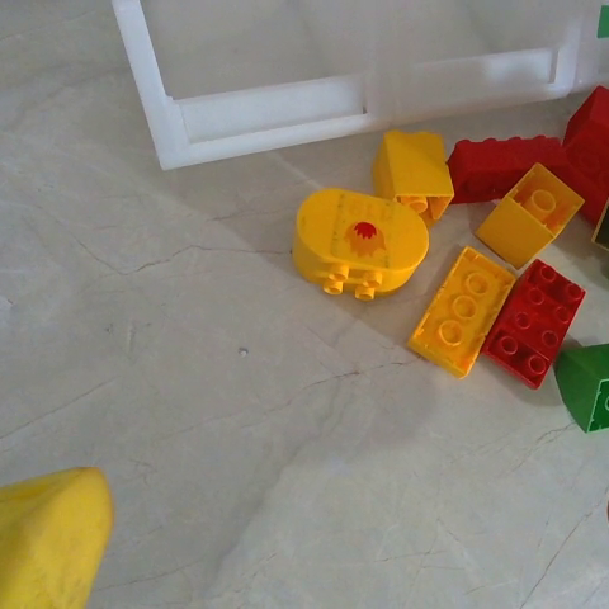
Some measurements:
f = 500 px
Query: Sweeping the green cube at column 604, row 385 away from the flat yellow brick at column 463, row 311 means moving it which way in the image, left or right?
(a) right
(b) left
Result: (a) right
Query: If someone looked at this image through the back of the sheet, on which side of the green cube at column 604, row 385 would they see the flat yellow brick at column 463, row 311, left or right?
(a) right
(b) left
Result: (a) right
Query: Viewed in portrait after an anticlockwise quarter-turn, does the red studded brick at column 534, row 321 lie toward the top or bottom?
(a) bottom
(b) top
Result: (b) top
